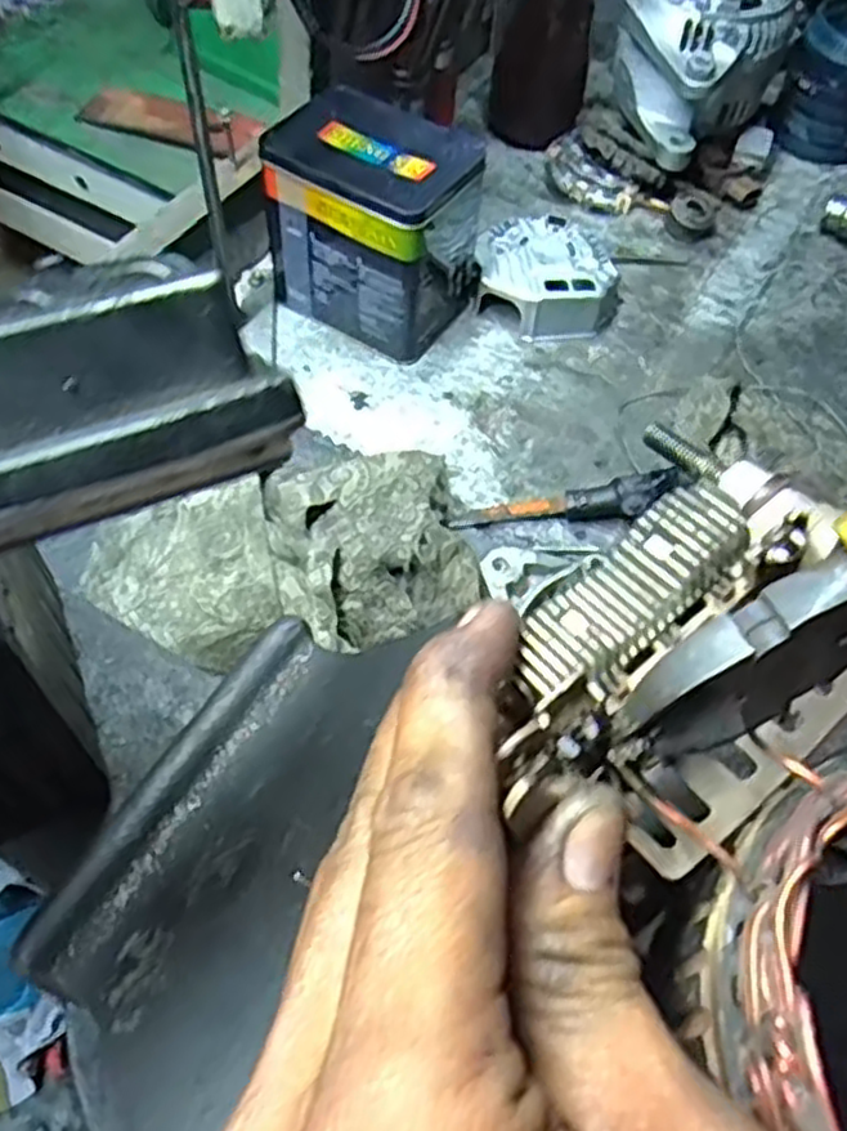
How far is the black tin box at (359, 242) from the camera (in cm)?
62.2
